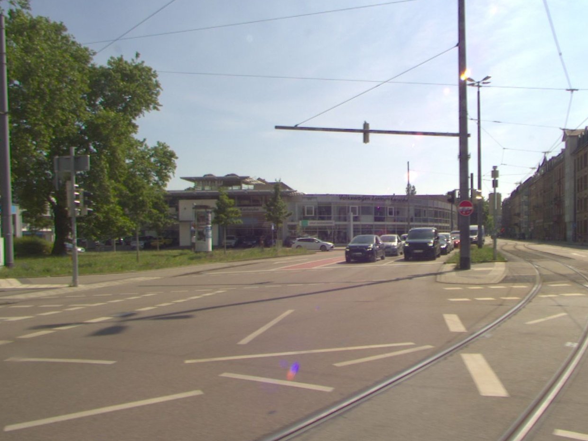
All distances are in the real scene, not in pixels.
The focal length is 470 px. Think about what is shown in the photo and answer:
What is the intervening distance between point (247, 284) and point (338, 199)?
2105 inches

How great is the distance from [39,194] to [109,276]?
25231 mm

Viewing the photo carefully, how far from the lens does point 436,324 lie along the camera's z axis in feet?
24.5

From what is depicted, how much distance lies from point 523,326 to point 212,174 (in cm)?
7156

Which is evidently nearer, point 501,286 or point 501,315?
point 501,315

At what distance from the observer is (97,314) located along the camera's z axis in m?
9.56

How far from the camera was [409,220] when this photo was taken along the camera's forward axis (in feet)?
235

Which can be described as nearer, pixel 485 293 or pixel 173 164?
pixel 485 293

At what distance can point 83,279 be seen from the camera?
59.9ft

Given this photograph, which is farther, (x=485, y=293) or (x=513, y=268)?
(x=513, y=268)

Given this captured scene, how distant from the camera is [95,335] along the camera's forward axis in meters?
7.46

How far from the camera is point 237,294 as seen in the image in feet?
42.0

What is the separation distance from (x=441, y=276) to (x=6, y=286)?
13987 millimetres

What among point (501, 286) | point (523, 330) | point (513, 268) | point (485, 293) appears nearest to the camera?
point (523, 330)

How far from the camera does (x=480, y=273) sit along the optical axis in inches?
667

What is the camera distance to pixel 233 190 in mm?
65595

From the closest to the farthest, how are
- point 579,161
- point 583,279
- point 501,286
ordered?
point 501,286 < point 583,279 < point 579,161

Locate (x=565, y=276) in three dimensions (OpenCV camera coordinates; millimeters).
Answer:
(9685, 1913, 15544)

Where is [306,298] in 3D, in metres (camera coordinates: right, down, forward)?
(0.33, 1.80, 11.07)

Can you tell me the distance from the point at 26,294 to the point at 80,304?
388 cm

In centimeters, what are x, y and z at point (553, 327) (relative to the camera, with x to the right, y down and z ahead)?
(423, 167, 711)

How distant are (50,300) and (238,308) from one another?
18.8 ft

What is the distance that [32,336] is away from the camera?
24.8 ft
